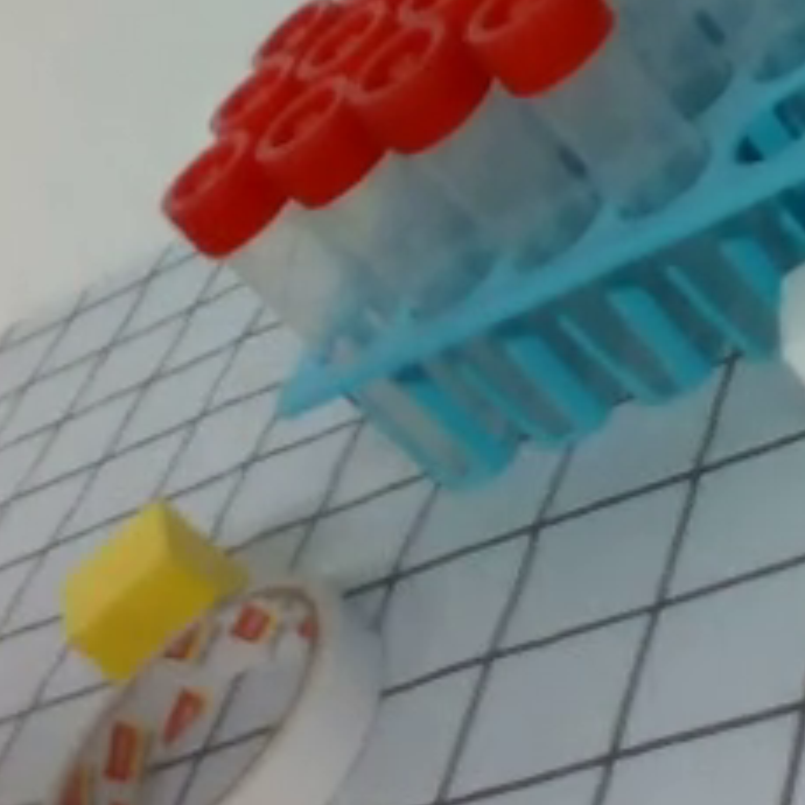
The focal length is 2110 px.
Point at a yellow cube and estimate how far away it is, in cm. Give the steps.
Pixel: (159, 575)
Opposite edges: (75, 641), (206, 536)
Apparent size = sqrt((206 - 75)^2 + (641 - 536)^2) = 168 px
True size: about 4.0 cm
Depth = focal length * true size / apparent size = 2110 * 4.0 / 168 = 50.2 cm
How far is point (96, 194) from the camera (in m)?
0.802
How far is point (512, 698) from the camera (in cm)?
44.6
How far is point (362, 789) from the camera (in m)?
0.456
